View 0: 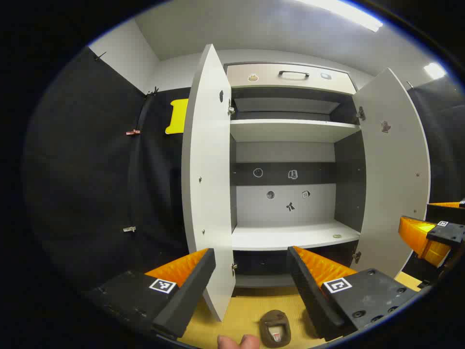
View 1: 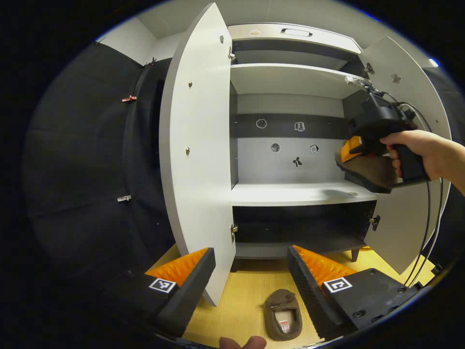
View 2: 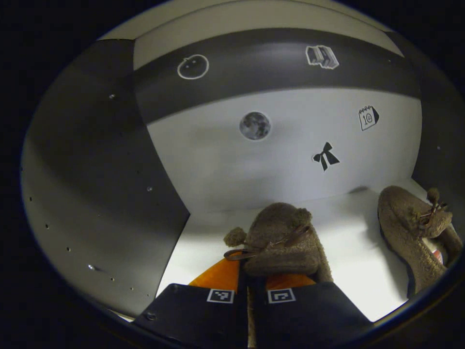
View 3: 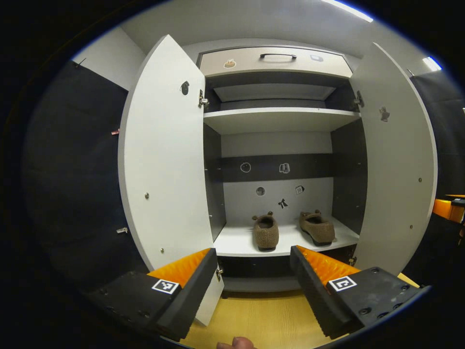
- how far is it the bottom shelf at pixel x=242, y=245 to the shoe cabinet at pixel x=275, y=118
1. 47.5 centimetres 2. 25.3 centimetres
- 1
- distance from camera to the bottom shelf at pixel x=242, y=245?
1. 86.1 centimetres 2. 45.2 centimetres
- 2
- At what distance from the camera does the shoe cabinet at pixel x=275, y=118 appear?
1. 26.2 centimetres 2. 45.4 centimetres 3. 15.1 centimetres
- 2
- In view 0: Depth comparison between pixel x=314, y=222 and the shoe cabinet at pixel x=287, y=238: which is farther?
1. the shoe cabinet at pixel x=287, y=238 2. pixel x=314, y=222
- 2
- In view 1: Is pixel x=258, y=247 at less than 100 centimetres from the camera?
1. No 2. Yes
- 2
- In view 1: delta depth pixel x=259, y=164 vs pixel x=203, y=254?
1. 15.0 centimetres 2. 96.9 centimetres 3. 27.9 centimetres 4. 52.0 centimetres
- 4
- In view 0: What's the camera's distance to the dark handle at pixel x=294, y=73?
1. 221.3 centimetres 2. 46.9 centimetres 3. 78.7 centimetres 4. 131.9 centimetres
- 2
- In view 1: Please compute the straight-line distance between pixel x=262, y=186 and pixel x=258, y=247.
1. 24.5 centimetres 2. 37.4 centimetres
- 1
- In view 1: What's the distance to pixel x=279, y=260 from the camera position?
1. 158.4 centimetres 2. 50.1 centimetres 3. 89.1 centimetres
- 2
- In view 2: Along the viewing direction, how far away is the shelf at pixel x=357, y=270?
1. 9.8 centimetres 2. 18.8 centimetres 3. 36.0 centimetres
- 1
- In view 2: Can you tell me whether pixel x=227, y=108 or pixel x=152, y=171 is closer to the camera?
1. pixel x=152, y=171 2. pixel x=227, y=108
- 2
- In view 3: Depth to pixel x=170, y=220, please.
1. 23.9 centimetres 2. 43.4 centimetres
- 1
